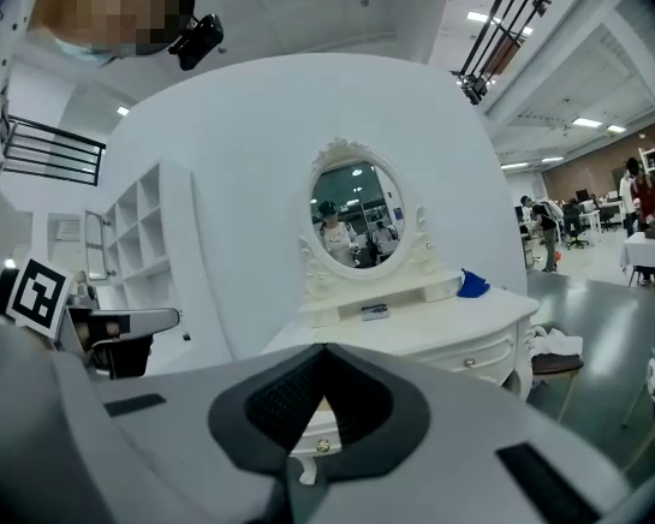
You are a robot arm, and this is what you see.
What is the distance between the camera and point (198, 146)?
Answer: 98.1 cm
Give the pixel coordinates of a freestanding curved white backdrop. Not visible? Then just say absent.
Answer: (238, 183)
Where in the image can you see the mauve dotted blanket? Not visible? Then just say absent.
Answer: absent
Depth reading at the ornate cream counter at (423, 332)? Not visible? Then just say absent.
Answer: 51.5 cm
